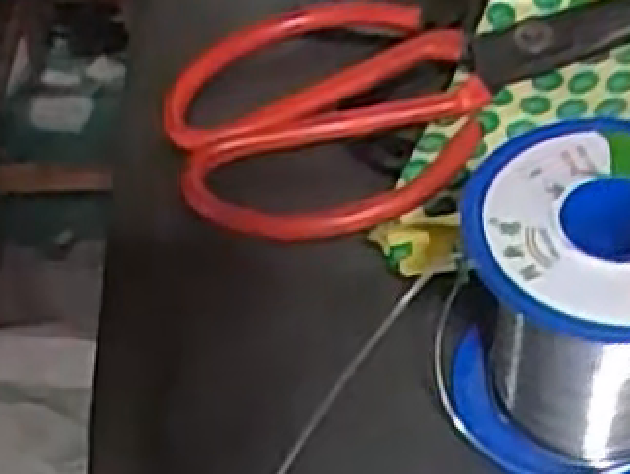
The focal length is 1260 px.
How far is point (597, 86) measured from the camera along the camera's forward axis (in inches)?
15.03

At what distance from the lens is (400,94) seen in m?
0.397

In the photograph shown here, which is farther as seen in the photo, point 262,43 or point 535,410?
point 262,43

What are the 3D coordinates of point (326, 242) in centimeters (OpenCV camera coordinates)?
(0.3, 0.2, 35.2)

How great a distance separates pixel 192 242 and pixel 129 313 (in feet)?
0.099

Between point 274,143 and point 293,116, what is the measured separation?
0.40 inches

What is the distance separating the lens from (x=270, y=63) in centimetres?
41.7

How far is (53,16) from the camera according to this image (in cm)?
189.1

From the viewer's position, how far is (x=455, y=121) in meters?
0.379

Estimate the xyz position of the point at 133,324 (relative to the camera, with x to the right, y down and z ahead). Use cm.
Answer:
(-4.8, 2.4, 34.1)

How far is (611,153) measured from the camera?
0.939 ft

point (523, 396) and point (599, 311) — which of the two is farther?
point (523, 396)

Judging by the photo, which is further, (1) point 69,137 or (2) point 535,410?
(1) point 69,137

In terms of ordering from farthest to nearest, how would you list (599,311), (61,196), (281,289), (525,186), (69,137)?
(69,137) > (61,196) > (281,289) > (525,186) > (599,311)

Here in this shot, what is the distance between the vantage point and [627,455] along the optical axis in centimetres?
30.0

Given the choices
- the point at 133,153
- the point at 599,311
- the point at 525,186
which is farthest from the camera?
the point at 133,153

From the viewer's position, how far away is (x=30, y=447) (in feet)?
3.906

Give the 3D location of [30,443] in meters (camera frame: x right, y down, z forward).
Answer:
(-0.265, 0.193, 1.194)

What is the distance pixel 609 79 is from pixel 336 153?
3.40 inches

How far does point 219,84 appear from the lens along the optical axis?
0.414 metres

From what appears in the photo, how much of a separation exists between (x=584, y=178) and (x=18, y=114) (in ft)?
4.951

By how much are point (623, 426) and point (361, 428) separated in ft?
0.207

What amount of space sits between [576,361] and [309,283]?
0.091m
